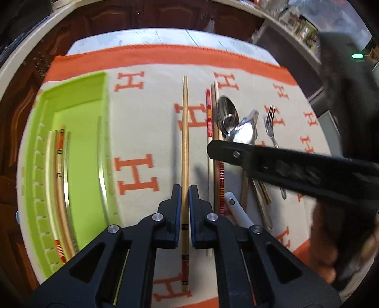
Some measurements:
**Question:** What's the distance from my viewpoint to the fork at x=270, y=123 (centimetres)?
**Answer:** around 23 centimetres

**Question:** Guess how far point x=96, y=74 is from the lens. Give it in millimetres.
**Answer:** around 145 millimetres

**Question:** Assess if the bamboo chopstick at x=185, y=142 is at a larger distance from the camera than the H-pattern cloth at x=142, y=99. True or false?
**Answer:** false

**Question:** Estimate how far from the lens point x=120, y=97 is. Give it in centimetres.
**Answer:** around 19 centimetres

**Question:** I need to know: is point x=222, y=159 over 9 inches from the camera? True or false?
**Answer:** false

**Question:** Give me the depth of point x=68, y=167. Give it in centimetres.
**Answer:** around 14 centimetres

